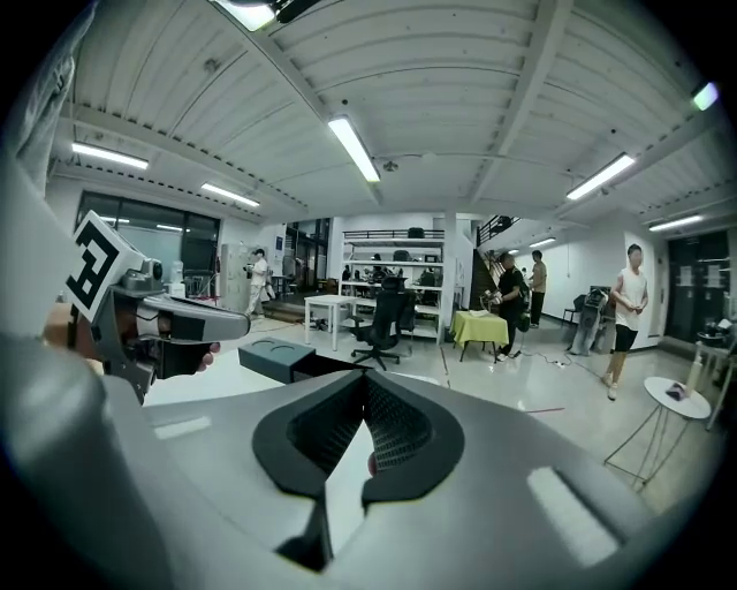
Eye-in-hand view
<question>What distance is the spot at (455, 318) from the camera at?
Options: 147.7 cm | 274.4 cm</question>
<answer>274.4 cm</answer>
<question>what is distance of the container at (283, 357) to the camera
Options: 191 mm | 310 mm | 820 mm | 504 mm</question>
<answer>504 mm</answer>
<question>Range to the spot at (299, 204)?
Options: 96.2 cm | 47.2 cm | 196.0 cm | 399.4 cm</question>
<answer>399.4 cm</answer>
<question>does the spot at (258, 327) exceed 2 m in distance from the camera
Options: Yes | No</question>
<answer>Yes</answer>
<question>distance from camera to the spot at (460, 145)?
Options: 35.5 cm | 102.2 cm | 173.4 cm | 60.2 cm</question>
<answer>173.4 cm</answer>
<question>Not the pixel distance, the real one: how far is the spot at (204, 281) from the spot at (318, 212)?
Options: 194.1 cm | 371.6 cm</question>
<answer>371.6 cm</answer>
